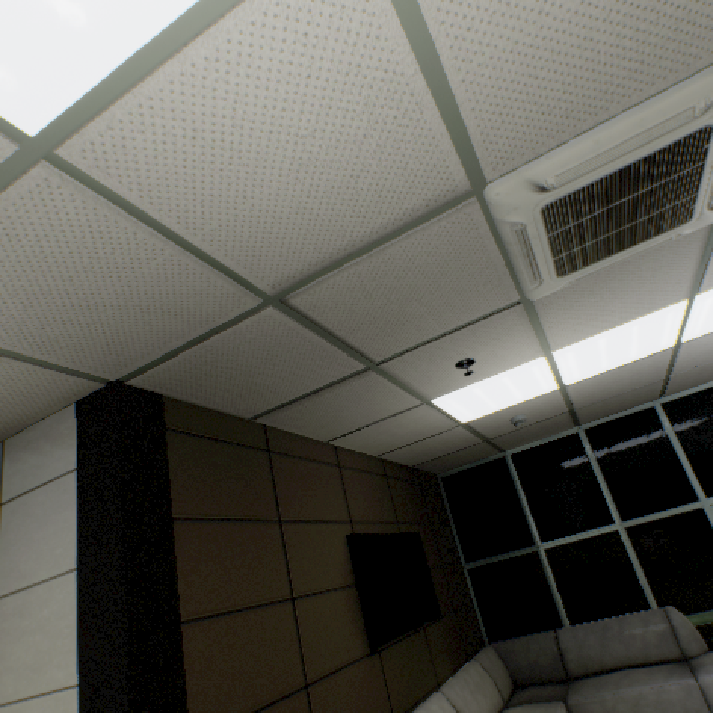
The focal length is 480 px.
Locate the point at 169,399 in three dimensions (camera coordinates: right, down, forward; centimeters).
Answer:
(-106, 26, 285)

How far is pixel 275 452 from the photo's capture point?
3531 mm

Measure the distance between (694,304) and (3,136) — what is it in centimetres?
382

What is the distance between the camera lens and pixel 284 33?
1.26 meters

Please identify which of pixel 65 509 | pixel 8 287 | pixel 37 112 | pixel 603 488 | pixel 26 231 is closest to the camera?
pixel 37 112

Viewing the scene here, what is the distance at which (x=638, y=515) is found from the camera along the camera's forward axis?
5.38 meters

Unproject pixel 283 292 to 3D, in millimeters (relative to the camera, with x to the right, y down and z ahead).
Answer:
(-316, -275, 2195)

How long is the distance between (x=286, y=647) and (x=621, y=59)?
10.4 ft

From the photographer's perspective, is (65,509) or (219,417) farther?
(219,417)

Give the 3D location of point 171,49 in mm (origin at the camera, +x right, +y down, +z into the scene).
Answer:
(-438, -731, 1252)

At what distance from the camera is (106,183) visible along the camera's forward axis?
1.52m

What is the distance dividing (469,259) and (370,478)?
3046 millimetres

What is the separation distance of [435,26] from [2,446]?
3.05 meters

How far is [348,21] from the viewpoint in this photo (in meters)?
1.26

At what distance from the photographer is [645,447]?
18.3 feet

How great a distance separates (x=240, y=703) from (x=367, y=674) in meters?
1.33

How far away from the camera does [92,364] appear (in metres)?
2.36

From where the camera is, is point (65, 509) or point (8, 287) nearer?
point (8, 287)

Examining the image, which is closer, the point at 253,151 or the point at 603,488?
the point at 253,151

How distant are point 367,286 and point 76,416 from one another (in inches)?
65.7

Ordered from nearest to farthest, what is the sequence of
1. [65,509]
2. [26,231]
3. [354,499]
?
[26,231]
[65,509]
[354,499]

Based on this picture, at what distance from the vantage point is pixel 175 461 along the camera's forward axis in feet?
8.81

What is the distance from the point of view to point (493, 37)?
136 cm
